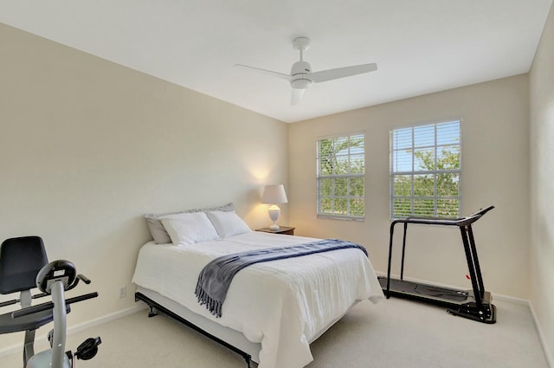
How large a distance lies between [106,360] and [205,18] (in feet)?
9.28

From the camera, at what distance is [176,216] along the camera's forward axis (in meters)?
3.27

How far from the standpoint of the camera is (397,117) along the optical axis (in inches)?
163

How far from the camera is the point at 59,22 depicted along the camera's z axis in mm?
2266

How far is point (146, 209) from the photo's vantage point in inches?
128

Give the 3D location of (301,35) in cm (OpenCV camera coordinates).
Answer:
(21, -129, 239)

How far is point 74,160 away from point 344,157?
378cm

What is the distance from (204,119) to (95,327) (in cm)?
273

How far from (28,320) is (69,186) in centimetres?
127

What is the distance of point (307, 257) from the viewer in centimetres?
248

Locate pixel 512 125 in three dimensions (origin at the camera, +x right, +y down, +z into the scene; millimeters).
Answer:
(2808, -693, 3299)

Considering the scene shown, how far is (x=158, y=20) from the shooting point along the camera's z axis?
2217mm

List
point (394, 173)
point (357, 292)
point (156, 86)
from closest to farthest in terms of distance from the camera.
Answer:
point (357, 292), point (156, 86), point (394, 173)

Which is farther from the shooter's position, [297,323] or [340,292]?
[340,292]

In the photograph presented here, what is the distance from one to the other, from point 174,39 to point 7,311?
269 cm

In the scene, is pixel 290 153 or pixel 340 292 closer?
pixel 340 292

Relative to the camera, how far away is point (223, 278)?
2.16 meters

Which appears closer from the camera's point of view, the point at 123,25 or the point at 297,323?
the point at 297,323

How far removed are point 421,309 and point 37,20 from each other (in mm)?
4596

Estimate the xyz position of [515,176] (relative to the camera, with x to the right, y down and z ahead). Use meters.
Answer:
(2.84, -0.09, 3.29)

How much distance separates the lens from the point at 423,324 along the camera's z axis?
2.78 m

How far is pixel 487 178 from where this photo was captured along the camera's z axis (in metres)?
3.46

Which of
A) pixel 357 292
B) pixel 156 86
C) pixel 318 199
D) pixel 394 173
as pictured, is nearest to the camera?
pixel 357 292
